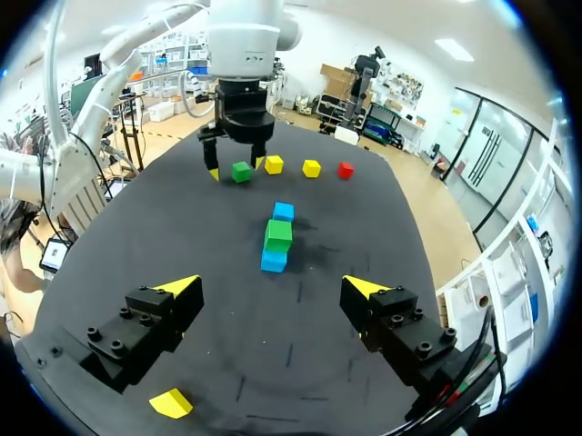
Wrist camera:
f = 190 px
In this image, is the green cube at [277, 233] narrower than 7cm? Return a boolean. True
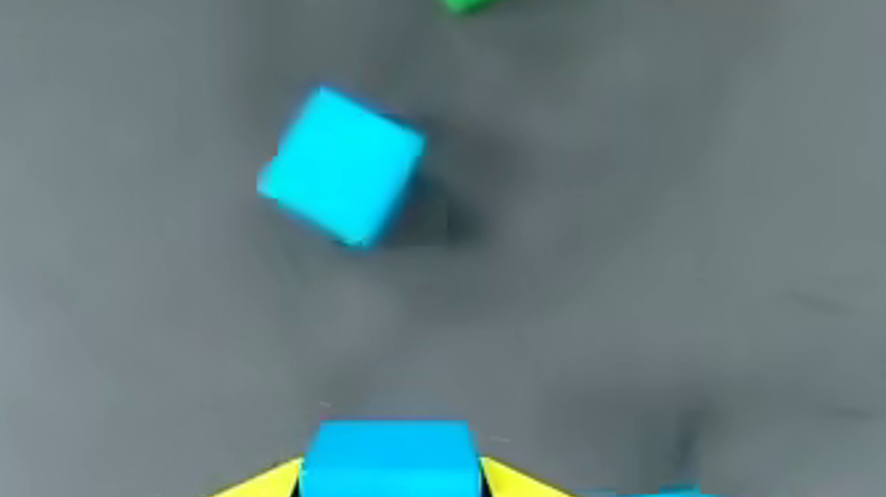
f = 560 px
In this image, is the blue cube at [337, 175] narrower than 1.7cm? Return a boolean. False
